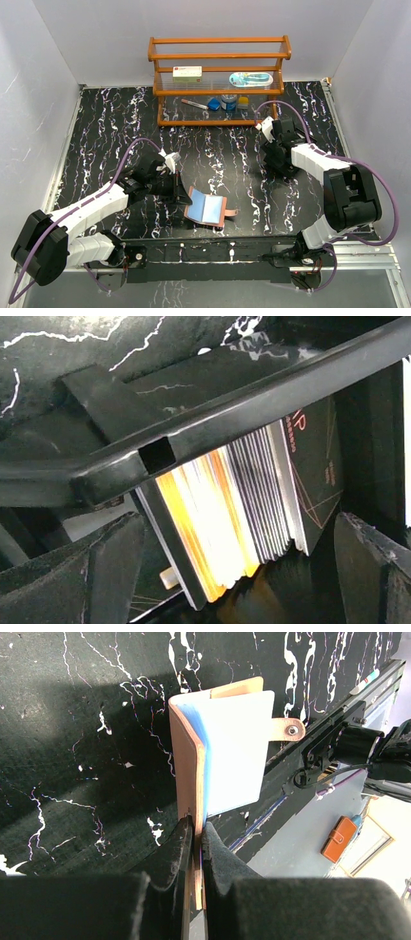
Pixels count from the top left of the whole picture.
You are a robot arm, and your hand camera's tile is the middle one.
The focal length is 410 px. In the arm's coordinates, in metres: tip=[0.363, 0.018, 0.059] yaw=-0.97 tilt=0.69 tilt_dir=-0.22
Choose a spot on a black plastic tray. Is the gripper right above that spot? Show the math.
Black plastic tray: at (272, 397)
Going straight down, the gripper lands at: (215, 502)
Gap right in the picture ≈ -0.007 m (measured in the arm's xy plane; from this camera angle, the point appears right of the landing spot)
Gap up in the picture ≈ 0.053 m
Picture right, in the arm's axes = (cos(yaw), sin(yaw)) = (cos(-0.97), sin(-0.97)) = (0.565, -0.825)
Picture up, in the arm's axes = (-sin(yaw), cos(yaw)) = (0.825, 0.565)
Move = gap right × picture right + gap up × picture up = -0.007 × (0.565, -0.825) + 0.053 × (0.825, 0.565) = (0.040, 0.036) m
New position = tip + move = (0.363, 0.018) + (0.040, 0.036) = (0.403, 0.054) m
Length of the move = √(0.040² + 0.036²) = 0.054 m
Lined up (within 0.02 m)? 0.054 ≥ 0.02, so no
